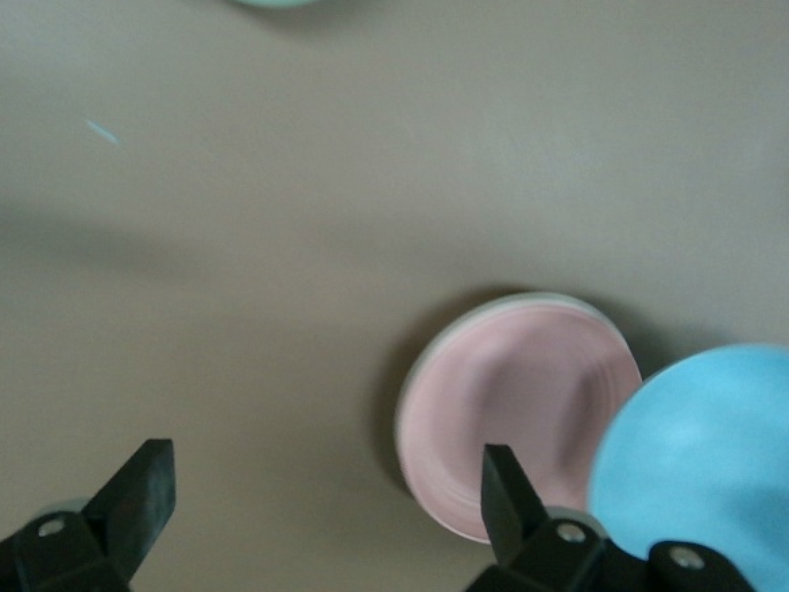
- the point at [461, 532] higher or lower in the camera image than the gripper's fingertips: lower
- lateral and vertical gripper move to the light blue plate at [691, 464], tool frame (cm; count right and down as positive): [25.0, 9.5]
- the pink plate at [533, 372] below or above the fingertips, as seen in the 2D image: above
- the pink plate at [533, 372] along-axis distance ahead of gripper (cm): 22.9
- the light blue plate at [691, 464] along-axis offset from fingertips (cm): 20.6
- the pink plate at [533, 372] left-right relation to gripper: right
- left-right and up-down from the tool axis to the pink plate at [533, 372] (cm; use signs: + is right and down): [14.0, 3.3]
